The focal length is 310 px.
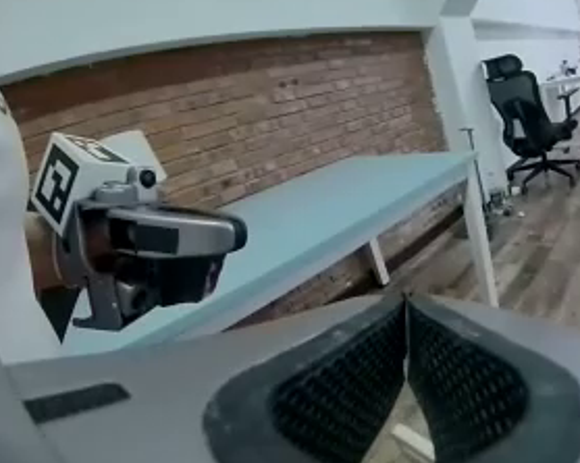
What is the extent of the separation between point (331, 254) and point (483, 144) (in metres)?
1.836

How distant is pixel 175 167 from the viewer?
1318 mm

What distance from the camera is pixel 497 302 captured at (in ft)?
3.775

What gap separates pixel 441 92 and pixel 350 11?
2.976 ft

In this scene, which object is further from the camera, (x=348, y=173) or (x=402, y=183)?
(x=348, y=173)

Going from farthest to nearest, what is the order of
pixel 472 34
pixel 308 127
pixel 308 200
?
pixel 472 34
pixel 308 127
pixel 308 200

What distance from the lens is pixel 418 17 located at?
1.561m

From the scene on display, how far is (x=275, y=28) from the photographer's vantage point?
4.078 feet

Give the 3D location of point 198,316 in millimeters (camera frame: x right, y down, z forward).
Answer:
(-167, 155, 616)

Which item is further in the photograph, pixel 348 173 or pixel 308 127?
pixel 308 127

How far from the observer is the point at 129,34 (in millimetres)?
1041

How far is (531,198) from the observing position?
1.909m

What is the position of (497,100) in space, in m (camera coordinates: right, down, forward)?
(1.521, -0.938, 1.852)

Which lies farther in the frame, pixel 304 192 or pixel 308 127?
pixel 308 127

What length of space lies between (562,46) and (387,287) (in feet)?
15.321

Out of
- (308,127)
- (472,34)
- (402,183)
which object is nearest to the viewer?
(402,183)

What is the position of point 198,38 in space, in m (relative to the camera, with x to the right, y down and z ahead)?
(-0.411, -0.727, 1.149)

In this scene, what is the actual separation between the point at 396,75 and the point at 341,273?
1235 millimetres

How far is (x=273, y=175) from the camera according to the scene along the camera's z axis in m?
1.497

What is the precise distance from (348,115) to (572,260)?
1435 millimetres

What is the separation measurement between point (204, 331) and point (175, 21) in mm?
1100

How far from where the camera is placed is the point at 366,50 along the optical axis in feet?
5.214

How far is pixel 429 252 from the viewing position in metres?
1.922
